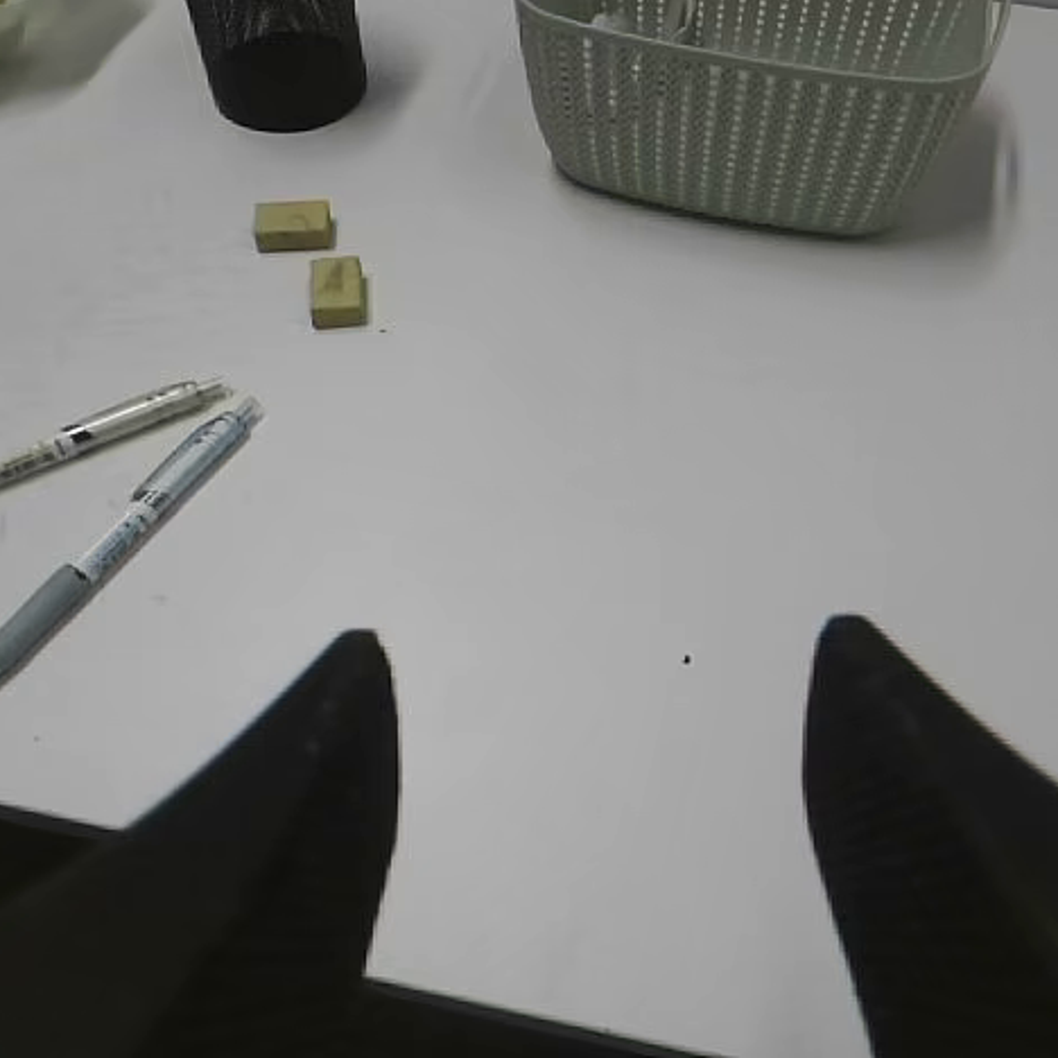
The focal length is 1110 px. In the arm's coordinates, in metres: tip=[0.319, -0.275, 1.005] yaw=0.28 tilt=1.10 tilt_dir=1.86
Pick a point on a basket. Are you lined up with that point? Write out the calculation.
Basket: at (772, 98)
Going straight down, the gripper lands: below the image
Offset right in the image ≈ 0.072 m
Offset up in the image ≈ 0.339 m
Image right, in the arm's axes = (cos(yaw), sin(yaw)) = (cos(0.28), sin(0.28)) = (0.961, 0.276)
Image up, in the arm's axes = (-sin(yaw), cos(yaw)) = (-0.276, 0.961)
Move = offset right × image right + offset up × image up = 0.072 × (0.961, 0.276) + 0.339 × (-0.276, 0.961) = (-0.024, 0.346) m
Target = tip + move = (0.319, -0.275) + (-0.024, 0.346) = (0.295, 0.071) m
Length of the move = √((-0.024)² + 0.346²) = 0.347 m
Lined up (within 0.02 m)? 0.347 ≥ 0.02, so no
